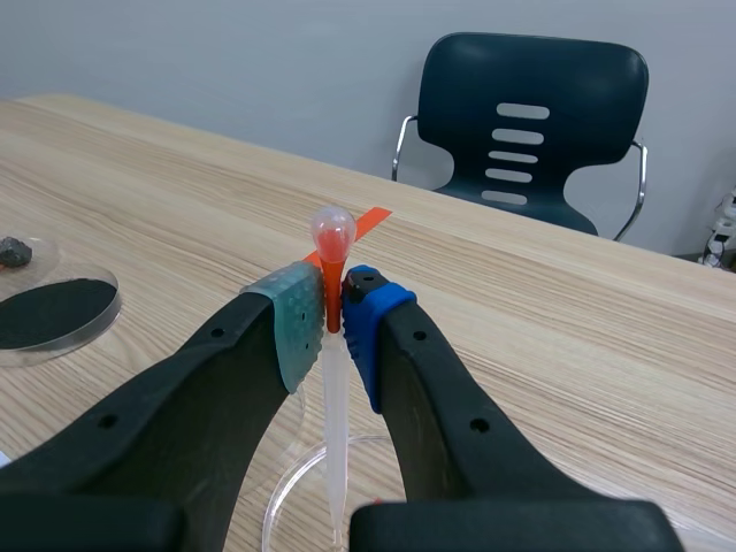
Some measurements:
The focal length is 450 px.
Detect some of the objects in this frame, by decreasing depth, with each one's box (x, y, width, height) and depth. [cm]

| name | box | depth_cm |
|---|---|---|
| dark blue chair | [392, 33, 257, 207] | 96.9 |
| orange strip | [304, 207, 88, 61] | 42.2 |
| clear petri dish | [0, 230, 60, 71] | 34.9 |
| dark grey rock | [0, 237, 32, 31] | 33.1 |
| clear petri dish | [0, 263, 122, 104] | 29.2 |
| clear petri dish | [240, 385, 67, 109] | 22.4 |
| clear petri dish | [261, 436, 144, 116] | 19.6 |

